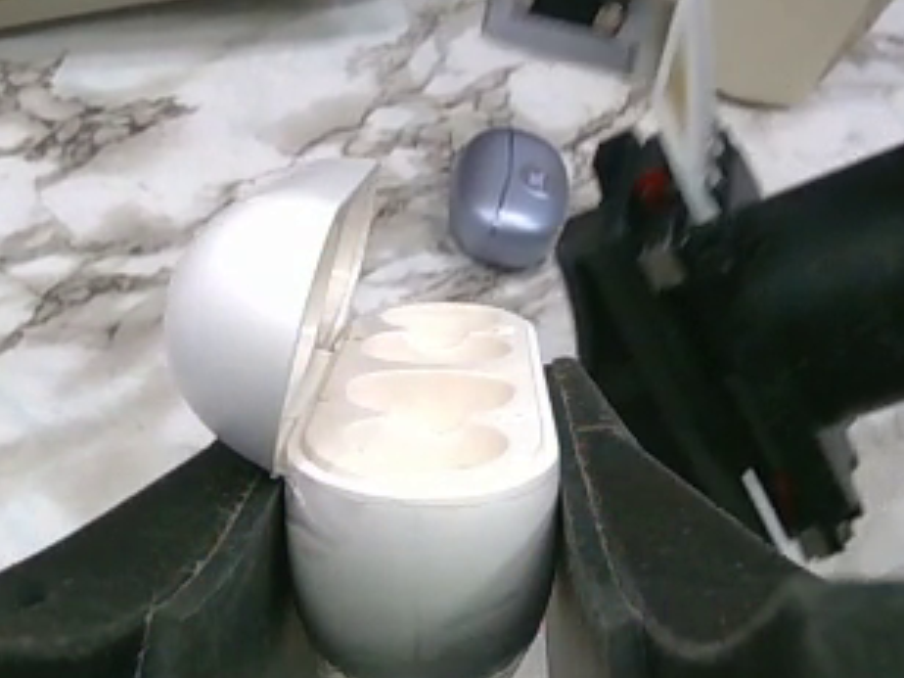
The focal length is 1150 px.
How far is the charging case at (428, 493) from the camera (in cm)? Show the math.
Real size ≈ 4.6 cm
Endpoints: (267, 192), (516, 658)
Size in the image = √((516 − 267)² + (658 − 192)²) = 528 px
Distance from the camera = focal length × real size ÷ size in the image = 1150 × 4.6 ÷ 528 = 10.0 cm
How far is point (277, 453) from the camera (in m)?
0.102
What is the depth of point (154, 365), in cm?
38.9
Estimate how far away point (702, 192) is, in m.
0.249
